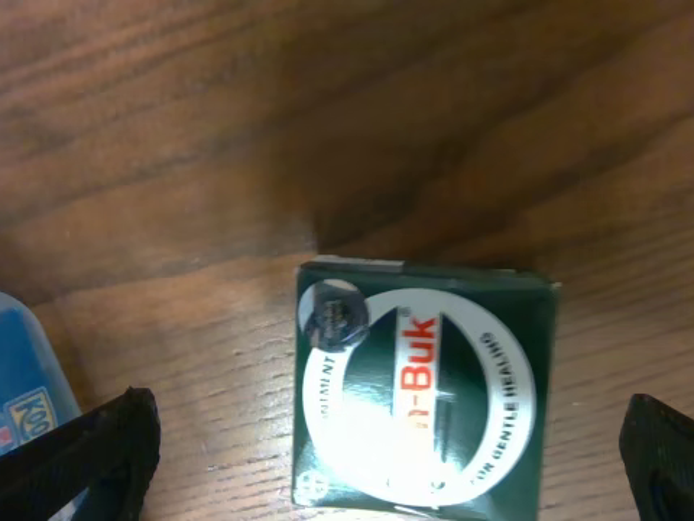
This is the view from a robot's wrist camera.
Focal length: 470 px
**Which of the point at (655, 100) and the point at (181, 67) is at the front, depth-wise?**
the point at (655, 100)

**Has the point at (175, 420) got more than 20 centimetres of space between it and the camera? Reply YES or NO.**
NO

**is the point at (529, 355) behind the point at (660, 430) depth-wise
Reply YES or NO.**
YES

**Work out how far the point at (641, 38) is from the camera's viewpoint. (in centimeters)**
11.5 centimetres

